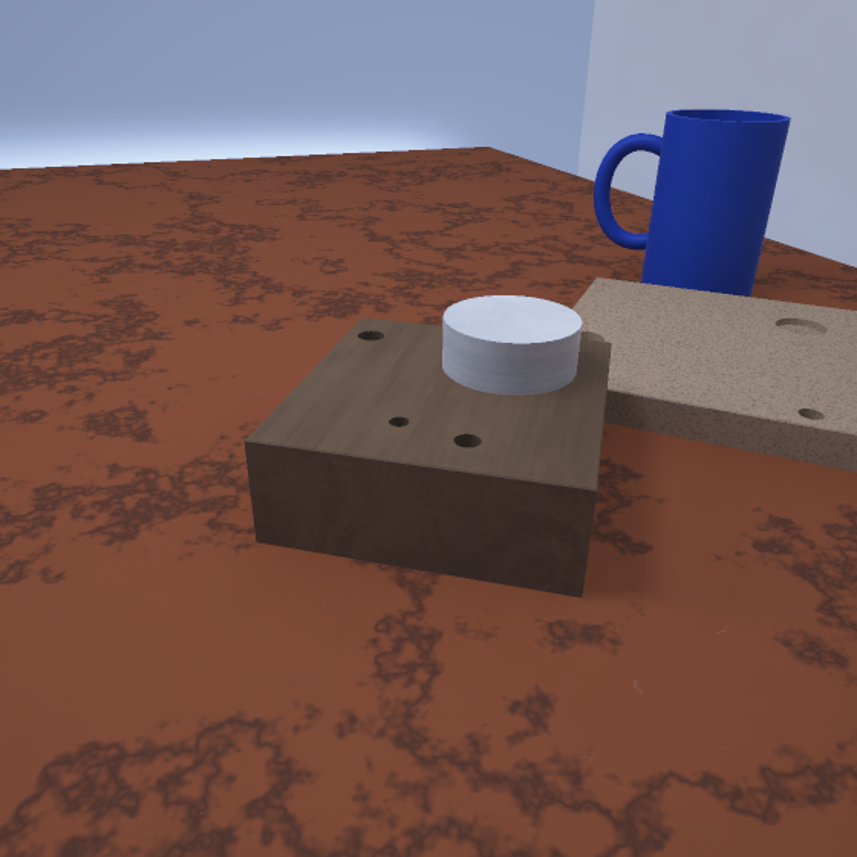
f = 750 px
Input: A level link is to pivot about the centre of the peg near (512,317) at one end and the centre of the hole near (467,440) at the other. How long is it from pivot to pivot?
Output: 57 mm
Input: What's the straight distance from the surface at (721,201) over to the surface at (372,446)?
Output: 297 mm
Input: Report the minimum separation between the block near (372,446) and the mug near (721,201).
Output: 179 mm
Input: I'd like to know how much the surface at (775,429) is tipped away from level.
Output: 89°
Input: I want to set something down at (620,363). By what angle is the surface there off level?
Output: 0°
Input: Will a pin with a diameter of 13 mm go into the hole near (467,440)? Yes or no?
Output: No
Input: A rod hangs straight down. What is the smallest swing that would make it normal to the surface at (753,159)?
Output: 90°
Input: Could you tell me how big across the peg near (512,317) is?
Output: 47 mm
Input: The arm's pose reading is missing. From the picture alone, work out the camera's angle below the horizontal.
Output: 28°
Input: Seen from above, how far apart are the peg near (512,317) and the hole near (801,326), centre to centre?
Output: 184 mm
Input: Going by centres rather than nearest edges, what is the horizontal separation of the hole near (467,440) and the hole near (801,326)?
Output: 231 mm
